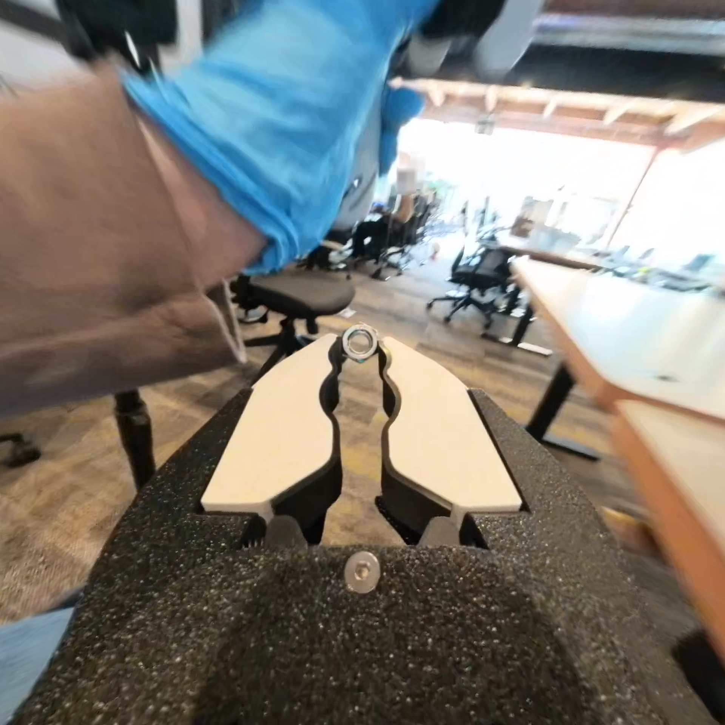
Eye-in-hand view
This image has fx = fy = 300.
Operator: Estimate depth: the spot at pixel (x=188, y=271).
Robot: 3 inches
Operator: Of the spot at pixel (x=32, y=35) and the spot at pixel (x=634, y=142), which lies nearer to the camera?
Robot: the spot at pixel (x=32, y=35)
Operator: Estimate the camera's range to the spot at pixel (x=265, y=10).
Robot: 3 inches
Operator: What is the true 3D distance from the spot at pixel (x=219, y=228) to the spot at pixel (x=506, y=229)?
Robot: 168 inches
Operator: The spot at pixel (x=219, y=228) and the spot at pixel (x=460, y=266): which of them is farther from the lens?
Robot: the spot at pixel (x=460, y=266)
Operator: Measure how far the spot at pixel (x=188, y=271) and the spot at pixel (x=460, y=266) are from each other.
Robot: 125 inches
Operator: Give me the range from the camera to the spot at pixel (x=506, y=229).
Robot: 144 inches
